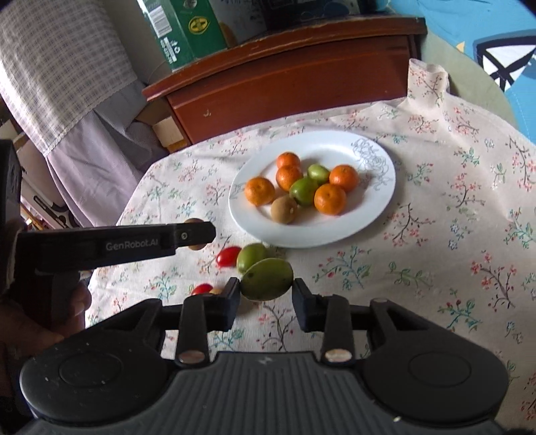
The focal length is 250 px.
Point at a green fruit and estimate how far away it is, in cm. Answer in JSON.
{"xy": [254, 253], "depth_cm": 23.2}
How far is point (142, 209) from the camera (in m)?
0.402
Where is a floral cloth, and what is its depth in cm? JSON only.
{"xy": [451, 250], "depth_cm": 17.8}
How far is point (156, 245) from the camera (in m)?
0.123
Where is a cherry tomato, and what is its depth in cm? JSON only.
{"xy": [226, 259], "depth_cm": 25.0}
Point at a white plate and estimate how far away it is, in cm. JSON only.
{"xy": [328, 148], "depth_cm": 32.7}
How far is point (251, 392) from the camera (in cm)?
4.5
